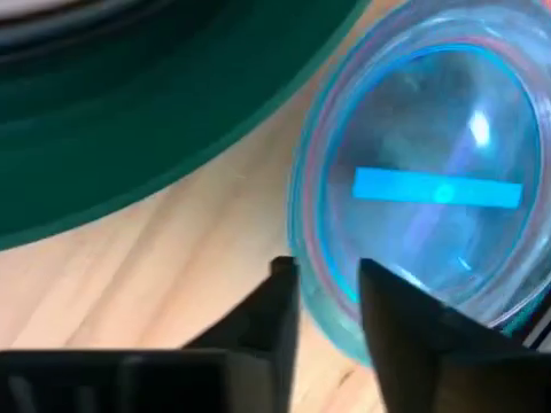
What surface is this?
It's a light-coloured surface with a wood grain.
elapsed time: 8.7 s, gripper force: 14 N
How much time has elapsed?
8.7 seconds have elapsed.
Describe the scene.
A wrist or gripper camera looks down at a pale wooden surface, with dark gripper fingers at the bottom. On the right is a clear, round container with a bright blue strip across it, and a large dark green rounded object fills the upper left.
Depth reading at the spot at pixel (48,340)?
The depth at the spot at pixel (48,340) is 0.147 meters.
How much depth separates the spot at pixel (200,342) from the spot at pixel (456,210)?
The distance from the camera to the spot at pixel (456,210) exceeds that to the spot at pixel (200,342) by 0.099 meters.
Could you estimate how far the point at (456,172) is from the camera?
Relative to the camera, the point at (456,172) sits at a depth of 0.157 meters.
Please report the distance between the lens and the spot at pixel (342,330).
The distance between the lens and the spot at pixel (342,330) is 0.162 meters.
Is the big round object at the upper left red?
No, it's dark green.
